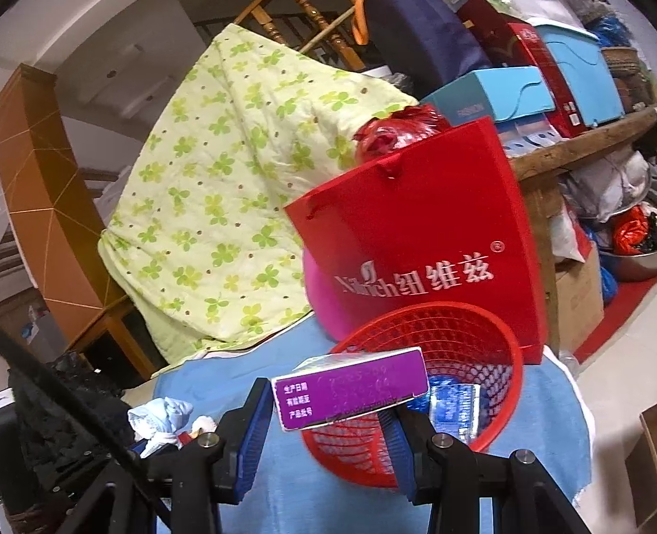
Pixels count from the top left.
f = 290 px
Tell me the distance from the viewpoint to the purple-ended carton near 350,395. Answer in centimetres. Return JSON. Answer: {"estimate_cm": 7.5}
distance from camera to the surface at 463,456 in centimetres? Return JSON. Answer: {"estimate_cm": 6.0}
If I'm looking through this camera, how far away is the surface at 506,499 in centimetres? Return JSON. Answer: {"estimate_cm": 4.8}
how far away is the surface at 454,374 from the camera in this shot
Answer in centimetres. Return JSON. Answer: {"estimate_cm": 35.9}
